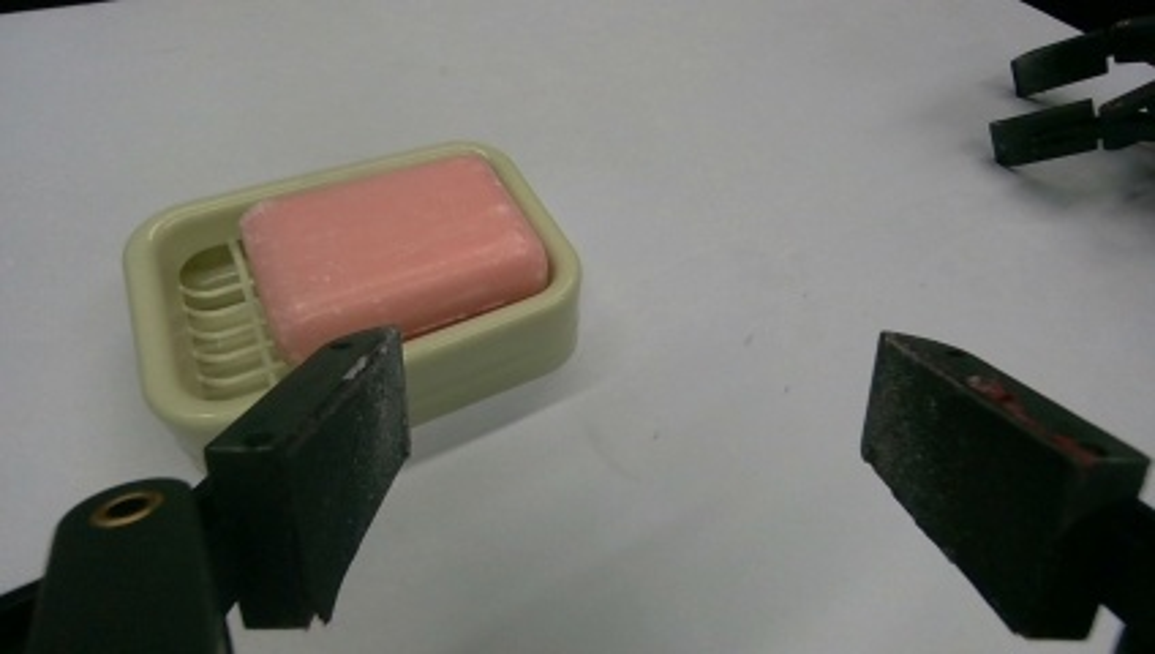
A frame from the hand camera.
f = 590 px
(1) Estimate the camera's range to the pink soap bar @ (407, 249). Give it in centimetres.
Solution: 16.4 centimetres
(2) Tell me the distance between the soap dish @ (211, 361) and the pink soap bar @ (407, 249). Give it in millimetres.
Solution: 64 millimetres
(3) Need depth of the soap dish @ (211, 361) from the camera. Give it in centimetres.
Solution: 16.5 centimetres
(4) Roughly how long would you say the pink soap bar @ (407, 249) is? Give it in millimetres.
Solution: 76 millimetres
